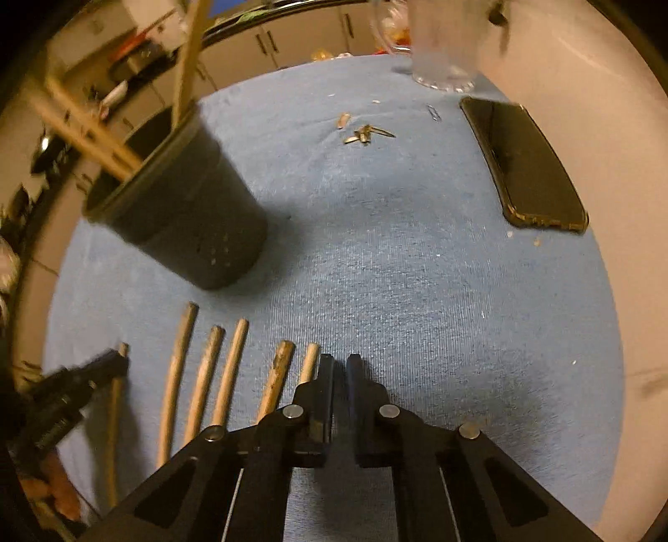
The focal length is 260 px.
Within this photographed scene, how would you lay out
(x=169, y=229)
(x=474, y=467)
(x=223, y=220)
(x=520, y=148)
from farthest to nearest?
(x=520, y=148), (x=223, y=220), (x=169, y=229), (x=474, y=467)

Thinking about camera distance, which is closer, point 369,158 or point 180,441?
point 180,441

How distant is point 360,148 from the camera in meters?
0.18

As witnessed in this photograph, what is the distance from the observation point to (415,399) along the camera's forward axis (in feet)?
0.38

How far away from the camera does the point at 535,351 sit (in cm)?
10.8

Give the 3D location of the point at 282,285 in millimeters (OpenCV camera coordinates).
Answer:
(-33, -5, 148)

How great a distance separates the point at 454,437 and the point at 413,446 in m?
0.02

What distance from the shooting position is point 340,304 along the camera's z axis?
0.451 ft

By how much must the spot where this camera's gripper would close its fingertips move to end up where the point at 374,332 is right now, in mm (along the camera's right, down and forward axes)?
(17, -17, 0)

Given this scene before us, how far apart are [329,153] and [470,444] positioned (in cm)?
20.2

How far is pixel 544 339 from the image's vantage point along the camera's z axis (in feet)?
0.36

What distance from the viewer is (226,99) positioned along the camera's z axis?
0.27m

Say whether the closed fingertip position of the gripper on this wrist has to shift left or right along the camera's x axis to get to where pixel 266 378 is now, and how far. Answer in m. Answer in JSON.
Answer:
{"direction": "left", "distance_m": 0.040}

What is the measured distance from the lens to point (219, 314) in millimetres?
149

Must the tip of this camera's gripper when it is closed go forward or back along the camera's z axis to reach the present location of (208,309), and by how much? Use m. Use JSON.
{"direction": "forward", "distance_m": 0.022}

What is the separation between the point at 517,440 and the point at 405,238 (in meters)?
0.13

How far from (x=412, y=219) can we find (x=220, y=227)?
11.0 cm

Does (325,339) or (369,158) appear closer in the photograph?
(325,339)

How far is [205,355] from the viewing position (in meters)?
0.14

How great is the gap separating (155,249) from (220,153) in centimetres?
5.7

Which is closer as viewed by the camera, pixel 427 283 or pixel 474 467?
pixel 474 467

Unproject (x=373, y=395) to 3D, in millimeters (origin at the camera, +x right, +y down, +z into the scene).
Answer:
(13, 38, 90)

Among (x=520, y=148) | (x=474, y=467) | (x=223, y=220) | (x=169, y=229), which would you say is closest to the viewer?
(x=474, y=467)

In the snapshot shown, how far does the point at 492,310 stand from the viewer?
0.398 feet

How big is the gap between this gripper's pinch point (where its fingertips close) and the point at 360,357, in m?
0.01

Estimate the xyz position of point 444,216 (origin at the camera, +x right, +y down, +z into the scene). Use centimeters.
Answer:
(6.5, -4.8, 14.5)

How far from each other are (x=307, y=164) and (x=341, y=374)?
0.498ft
